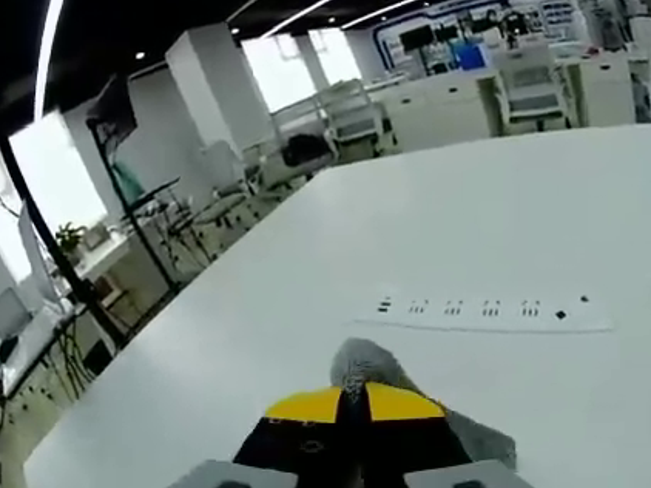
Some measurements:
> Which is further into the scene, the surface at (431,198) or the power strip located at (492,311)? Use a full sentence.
Between the surface at (431,198) and the power strip located at (492,311), the one lying at greater depth is the surface at (431,198).
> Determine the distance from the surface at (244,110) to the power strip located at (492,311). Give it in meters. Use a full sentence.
Taking depth into account, the surface at (244,110) and the power strip located at (492,311) are 4.63 m apart.
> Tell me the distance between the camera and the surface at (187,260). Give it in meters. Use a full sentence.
The camera is separated from the surface at (187,260) by 3.04 m.
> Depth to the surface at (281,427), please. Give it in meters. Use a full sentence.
The camera is separated from the surface at (281,427) by 0.08 m.
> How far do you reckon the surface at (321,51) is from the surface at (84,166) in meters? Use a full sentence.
The distance from the surface at (321,51) to the surface at (84,166) is 4.64 m.
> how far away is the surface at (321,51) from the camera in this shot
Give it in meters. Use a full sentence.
Measured from the camera, the surface at (321,51) is 5.54 m away.
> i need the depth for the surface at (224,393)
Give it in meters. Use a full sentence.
The image puts the surface at (224,393) at a depth of 0.36 m.
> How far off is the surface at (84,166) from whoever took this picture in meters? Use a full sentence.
Seen from the camera, the surface at (84,166) lies at a depth of 3.71 m.
